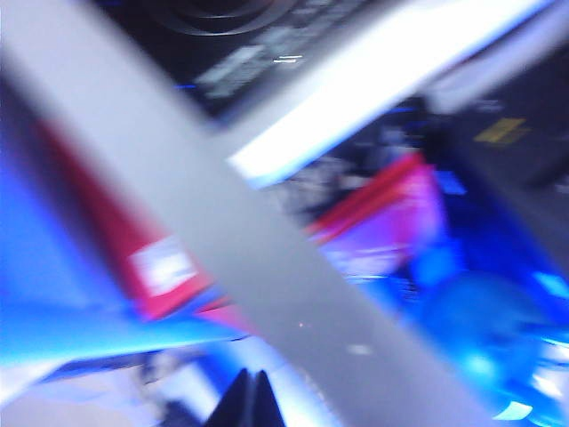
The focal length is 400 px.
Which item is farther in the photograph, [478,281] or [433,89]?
[433,89]

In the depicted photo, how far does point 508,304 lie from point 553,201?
208 millimetres

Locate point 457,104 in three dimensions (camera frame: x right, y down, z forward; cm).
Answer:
(28.5, -18.9, 69.9)

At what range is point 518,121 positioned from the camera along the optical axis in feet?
2.21

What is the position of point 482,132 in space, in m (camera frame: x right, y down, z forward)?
(0.315, -0.136, 0.673)

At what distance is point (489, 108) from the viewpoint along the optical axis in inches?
26.93

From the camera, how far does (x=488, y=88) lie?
0.69 meters

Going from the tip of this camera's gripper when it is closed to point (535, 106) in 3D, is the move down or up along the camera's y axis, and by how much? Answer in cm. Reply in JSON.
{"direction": "up", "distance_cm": 21.9}

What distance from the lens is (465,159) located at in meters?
0.66

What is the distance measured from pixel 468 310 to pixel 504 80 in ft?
1.34

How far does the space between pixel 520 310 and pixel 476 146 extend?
0.27 meters

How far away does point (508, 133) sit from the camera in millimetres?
669

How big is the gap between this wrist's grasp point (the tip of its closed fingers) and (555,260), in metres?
0.65

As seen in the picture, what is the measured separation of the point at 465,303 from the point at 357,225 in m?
0.18

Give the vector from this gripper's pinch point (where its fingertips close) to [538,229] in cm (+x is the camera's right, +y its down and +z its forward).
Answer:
(38.6, -1.4, 52.6)

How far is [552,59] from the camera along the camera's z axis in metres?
0.70

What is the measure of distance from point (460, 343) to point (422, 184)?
0.22m

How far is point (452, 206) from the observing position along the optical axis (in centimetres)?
72.9

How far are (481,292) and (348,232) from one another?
19.8 centimetres

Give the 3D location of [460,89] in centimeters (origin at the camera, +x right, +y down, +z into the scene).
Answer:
(28.8, -21.5, 69.7)

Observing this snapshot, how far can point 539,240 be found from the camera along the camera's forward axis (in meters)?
0.62

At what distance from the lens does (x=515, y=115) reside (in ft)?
2.22
